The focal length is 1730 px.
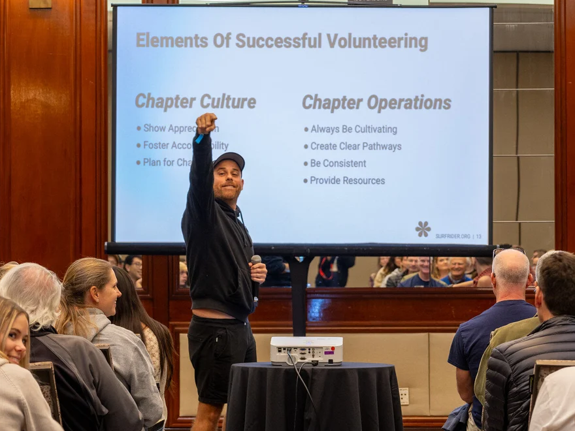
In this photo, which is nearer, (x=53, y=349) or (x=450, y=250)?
(x=53, y=349)

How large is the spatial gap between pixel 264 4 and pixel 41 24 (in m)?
1.90

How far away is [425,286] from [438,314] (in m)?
0.20

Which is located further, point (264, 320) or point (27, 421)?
point (264, 320)

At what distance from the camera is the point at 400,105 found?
33.2 feet

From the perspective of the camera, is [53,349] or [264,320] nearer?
[53,349]

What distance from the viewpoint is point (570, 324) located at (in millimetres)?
5337

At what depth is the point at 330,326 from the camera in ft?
36.9

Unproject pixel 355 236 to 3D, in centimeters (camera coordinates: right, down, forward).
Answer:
(39, 12, 991)

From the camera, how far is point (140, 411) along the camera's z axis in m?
6.28

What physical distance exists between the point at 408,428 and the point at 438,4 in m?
2.80

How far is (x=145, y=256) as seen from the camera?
1133 cm

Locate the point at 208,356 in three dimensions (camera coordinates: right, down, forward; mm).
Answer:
(-369, 663, 8111)

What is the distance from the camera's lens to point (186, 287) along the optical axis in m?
11.2

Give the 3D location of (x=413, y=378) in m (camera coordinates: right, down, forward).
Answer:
(0.82, 1.06, 11.26)

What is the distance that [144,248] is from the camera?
990 centimetres

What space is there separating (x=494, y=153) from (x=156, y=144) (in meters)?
2.54

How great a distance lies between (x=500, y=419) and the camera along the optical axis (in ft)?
17.6

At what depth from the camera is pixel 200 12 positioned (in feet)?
33.3

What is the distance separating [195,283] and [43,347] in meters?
3.04

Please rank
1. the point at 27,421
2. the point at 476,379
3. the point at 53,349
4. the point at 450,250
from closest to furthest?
the point at 27,421 → the point at 53,349 → the point at 476,379 → the point at 450,250

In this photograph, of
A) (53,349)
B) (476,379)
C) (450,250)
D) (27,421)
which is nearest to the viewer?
(27,421)

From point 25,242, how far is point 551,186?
11.4 feet
